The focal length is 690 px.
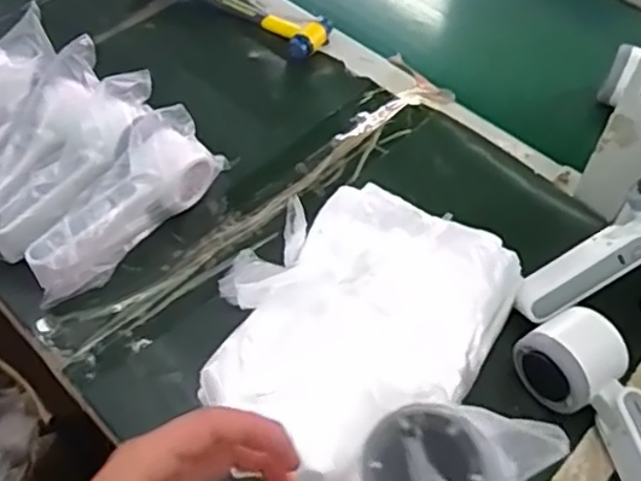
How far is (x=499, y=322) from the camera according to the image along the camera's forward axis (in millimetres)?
509

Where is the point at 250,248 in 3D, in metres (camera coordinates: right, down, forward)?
(-0.057, 0.006, 0.566)

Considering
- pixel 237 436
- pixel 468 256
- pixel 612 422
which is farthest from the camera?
pixel 468 256

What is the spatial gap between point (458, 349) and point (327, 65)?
36.2 centimetres

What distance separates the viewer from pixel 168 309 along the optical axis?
1.743 feet

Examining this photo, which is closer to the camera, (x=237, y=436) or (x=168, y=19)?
(x=237, y=436)

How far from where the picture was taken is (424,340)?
48.3cm

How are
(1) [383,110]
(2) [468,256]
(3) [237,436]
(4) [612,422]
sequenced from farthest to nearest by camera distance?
(1) [383,110] > (2) [468,256] > (4) [612,422] > (3) [237,436]

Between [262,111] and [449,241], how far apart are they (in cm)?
25.8

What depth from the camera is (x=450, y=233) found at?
527mm

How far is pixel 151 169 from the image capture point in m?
0.542

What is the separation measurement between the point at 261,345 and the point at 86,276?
161mm

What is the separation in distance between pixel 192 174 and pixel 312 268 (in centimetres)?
14.8

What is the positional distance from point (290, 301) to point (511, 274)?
169mm

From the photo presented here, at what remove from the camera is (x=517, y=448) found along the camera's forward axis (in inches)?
11.92

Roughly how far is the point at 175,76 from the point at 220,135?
10.1 cm

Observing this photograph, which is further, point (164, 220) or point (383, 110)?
point (383, 110)

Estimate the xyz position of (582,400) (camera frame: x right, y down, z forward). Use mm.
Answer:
(176, 108, 472)

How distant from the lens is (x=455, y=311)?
0.492m

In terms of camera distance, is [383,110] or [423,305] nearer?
[423,305]

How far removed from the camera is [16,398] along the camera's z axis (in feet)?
2.817

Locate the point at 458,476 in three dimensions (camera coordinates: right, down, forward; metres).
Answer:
(0.058, 0.100, 0.297)

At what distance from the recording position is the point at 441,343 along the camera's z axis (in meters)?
0.483
